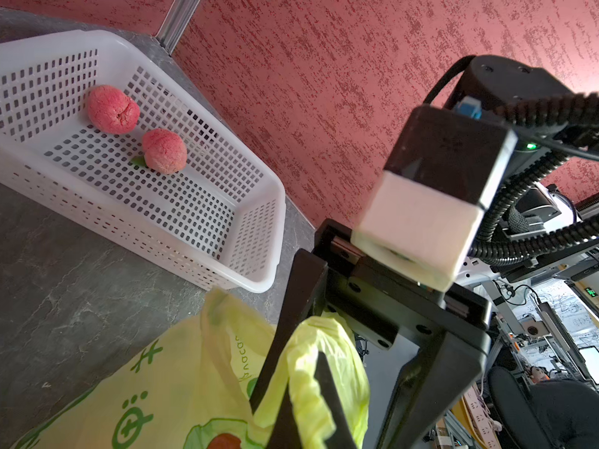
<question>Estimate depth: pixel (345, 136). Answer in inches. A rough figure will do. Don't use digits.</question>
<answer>Twenty-seven inches</answer>
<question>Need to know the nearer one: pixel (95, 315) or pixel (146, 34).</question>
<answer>Pixel (95, 315)</answer>
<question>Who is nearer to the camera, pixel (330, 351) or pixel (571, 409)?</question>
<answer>Pixel (330, 351)</answer>
